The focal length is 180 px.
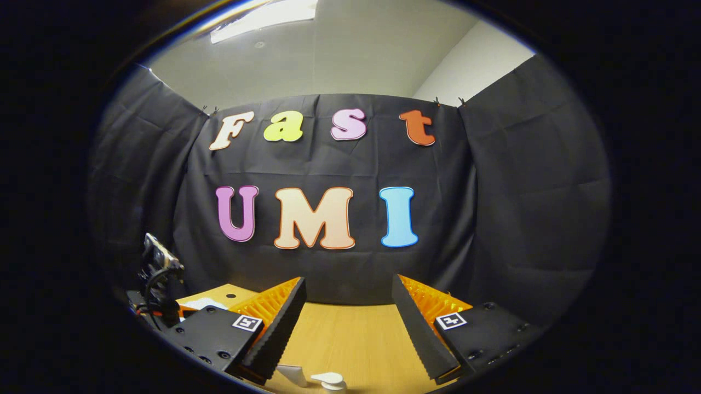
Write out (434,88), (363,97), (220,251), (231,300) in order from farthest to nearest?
(434,88) > (363,97) > (220,251) > (231,300)

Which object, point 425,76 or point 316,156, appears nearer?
point 316,156

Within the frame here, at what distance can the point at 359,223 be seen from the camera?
0.789m

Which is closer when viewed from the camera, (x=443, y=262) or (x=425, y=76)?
(x=443, y=262)

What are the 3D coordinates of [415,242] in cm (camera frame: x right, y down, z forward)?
(31.3, 22.1, 77.3)

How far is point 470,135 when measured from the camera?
82.6cm

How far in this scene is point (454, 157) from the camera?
84.4 centimetres

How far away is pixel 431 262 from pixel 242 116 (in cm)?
157.0

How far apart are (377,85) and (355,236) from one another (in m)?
2.510

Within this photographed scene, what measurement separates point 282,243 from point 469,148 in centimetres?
119.7

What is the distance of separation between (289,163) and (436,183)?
2.528 feet

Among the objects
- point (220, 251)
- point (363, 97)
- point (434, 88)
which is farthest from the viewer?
point (434, 88)

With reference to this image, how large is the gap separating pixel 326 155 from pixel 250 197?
45.7 cm

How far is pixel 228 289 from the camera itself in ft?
2.232

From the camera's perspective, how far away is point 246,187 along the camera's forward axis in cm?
78.0

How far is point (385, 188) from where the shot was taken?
827 mm

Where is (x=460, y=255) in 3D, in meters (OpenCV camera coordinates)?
(0.599, 0.329, 0.773)

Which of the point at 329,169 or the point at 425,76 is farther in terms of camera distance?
the point at 425,76

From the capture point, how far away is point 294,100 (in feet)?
3.175

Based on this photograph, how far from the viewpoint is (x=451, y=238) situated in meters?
0.784

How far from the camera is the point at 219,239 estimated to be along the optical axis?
732 millimetres

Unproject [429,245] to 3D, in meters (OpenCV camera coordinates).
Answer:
(0.387, 0.244, 0.769)

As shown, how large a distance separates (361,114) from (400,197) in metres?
0.616
